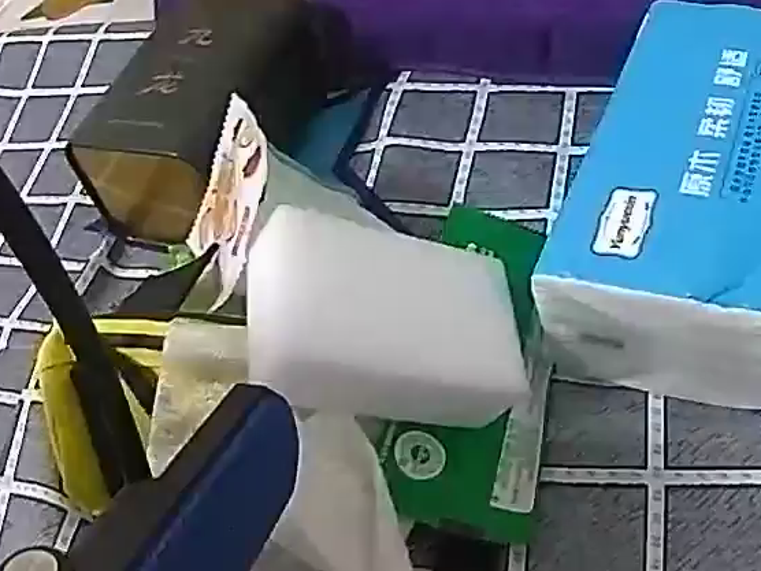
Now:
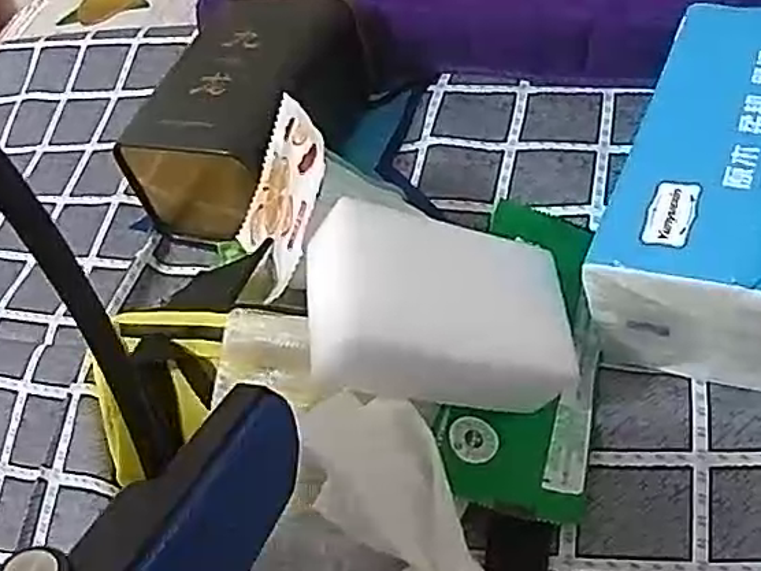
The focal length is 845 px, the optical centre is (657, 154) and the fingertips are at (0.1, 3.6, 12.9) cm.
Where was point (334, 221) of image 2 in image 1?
[274, 228]
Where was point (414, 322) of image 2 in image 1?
[357, 334]
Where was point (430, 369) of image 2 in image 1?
[374, 382]
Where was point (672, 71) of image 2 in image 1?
[632, 71]
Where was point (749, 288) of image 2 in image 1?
[704, 301]
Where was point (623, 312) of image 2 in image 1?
[575, 325]
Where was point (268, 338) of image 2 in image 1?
[209, 349]
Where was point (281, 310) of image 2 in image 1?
[222, 319]
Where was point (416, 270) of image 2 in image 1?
[359, 280]
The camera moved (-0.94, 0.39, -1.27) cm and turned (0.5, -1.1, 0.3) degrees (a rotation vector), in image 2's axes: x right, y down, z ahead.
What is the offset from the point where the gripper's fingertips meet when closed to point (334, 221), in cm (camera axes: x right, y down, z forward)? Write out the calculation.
In image 1: (274, 228)
Lens distortion: too large to triangulate
Depth by eye ≈ 23.8 cm
Right of the camera ≈ -9.6 cm
Down from the camera ≈ 2.0 cm
Offset = (right, down, depth) - fingertips = (-9.6, 2.0, 23.8) - (0.1, 3.6, 12.9) = (-9.7, -1.6, 10.9) cm
Between the fingers? no
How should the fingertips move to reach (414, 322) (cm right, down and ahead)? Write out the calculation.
In image 1: (357, 334)
Lens distortion: too large to triangulate
Depth by eye ≈ 23.1 cm
Right of the camera ≈ -6.9 cm
Down from the camera ≈ 4.8 cm
Offset = (right, down, depth) - fingertips = (-6.9, 4.8, 23.1) - (0.1, 3.6, 12.9) = (-7.0, 1.2, 10.2) cm
Between the fingers? no
